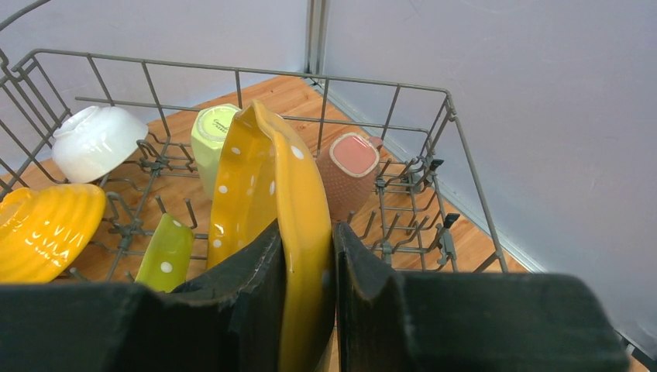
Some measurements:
How much distance separates the camera from the point at x=462, y=101?

490 millimeters

Say the depth of the point at x=582, y=177.

409 millimeters

Tell me: the point at x=139, y=174 or the point at x=611, y=132, which is nearer the camera?

The point at x=611, y=132

How far away does the point at x=641, y=95 sit from the point where this was shot?

334 millimeters

Going by depth from the camera, is the point at x=81, y=120 the nearer one relative to the point at x=277, y=273? Answer yes or no.

No

What's the as-the-crow-flies distance from the point at x=81, y=120 to the point at x=462, y=101?

503 millimeters

